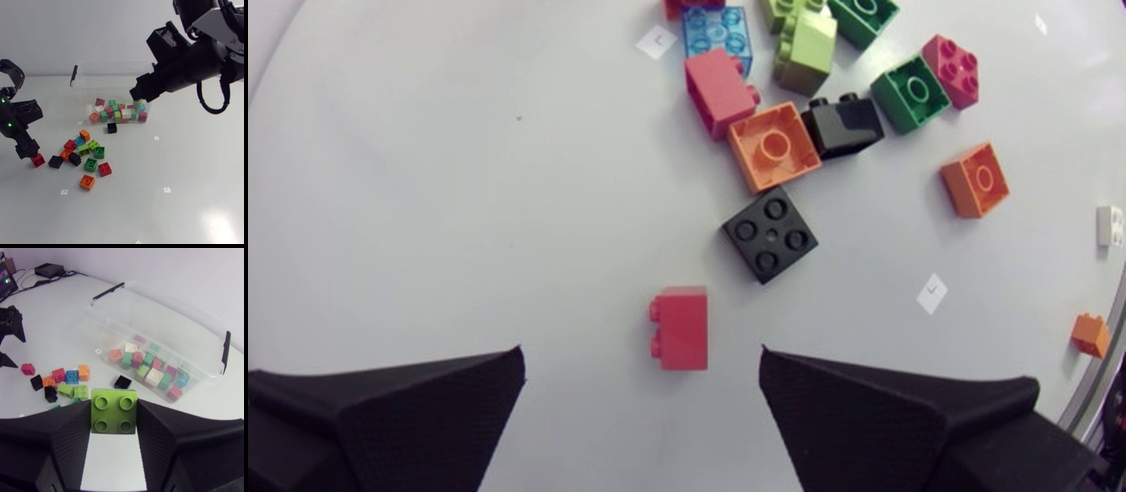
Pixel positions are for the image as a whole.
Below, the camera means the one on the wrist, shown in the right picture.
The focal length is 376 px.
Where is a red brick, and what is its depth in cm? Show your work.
Pixel: (681, 328)
Opposite edges: (677, 287), (677, 369)
Span in the image = 369 - 287 = 82 px
True span: about 3.4 cm
Distance from the camera = focal length * true span / span in the image = 376 * 3.4 / 82 = 15.6 cm
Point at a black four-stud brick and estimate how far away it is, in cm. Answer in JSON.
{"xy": [771, 235], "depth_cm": 15.3}
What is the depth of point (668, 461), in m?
0.18
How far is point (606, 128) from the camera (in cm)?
18.0
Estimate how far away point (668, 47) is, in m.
0.17
